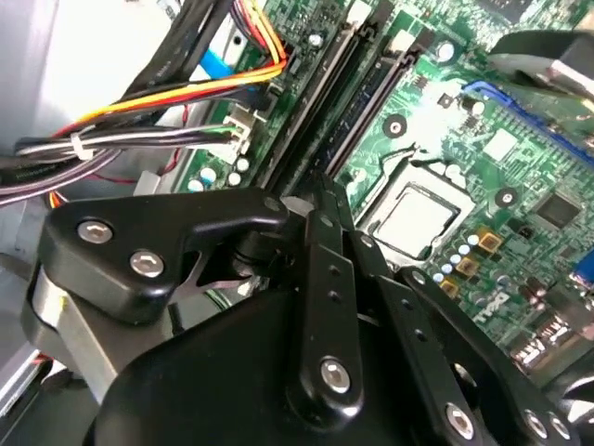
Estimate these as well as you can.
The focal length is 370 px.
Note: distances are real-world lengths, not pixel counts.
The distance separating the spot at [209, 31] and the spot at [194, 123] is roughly 7.0 centimeters.
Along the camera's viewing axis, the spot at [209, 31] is 12.0 centimeters out.
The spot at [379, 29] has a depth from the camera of 14.8 centimeters.
